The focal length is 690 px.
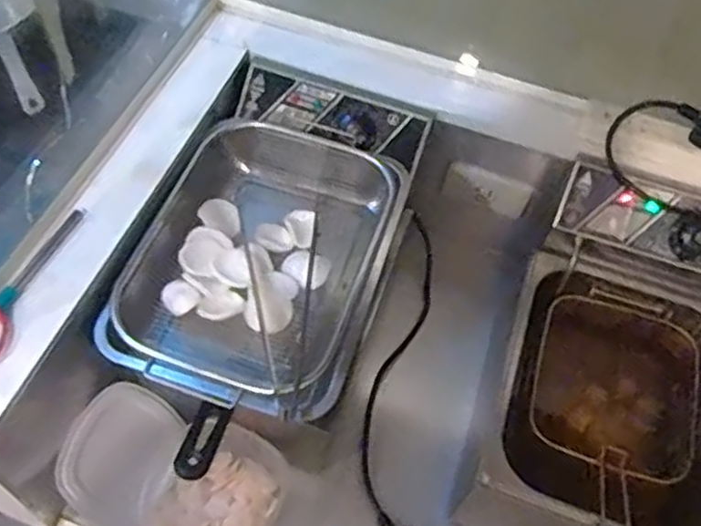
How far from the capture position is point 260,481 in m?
0.838

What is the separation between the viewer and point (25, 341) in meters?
0.652

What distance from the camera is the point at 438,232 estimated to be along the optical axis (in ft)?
3.339

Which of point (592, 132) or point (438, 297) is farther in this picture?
point (438, 297)

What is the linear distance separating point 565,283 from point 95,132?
1.969ft

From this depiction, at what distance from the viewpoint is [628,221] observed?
33.70 inches

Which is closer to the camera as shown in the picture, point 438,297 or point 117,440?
point 117,440

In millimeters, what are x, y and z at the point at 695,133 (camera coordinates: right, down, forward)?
(413, -155, 846)

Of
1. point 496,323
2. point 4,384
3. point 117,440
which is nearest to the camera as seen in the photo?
point 4,384

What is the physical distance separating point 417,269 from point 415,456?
27.0 cm

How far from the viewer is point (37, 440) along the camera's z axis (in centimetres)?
75.4

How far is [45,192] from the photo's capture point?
29.76 inches

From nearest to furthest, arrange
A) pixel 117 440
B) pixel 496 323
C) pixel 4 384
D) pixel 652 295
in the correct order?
pixel 4 384
pixel 117 440
pixel 652 295
pixel 496 323

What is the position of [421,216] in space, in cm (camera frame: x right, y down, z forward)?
(10.3, -6.8, 101.2)

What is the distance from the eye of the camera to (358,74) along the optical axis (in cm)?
93.7

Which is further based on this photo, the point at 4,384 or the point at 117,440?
the point at 117,440

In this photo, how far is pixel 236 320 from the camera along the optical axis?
77.9 cm

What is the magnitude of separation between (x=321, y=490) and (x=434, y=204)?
0.428m

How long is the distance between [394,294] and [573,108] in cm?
34.7

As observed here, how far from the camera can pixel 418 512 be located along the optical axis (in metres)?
0.850

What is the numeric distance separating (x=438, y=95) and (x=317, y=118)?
0.531 feet

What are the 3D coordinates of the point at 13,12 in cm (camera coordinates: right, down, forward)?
(-45.7, -34.0, 92.1)

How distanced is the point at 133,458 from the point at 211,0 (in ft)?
2.001
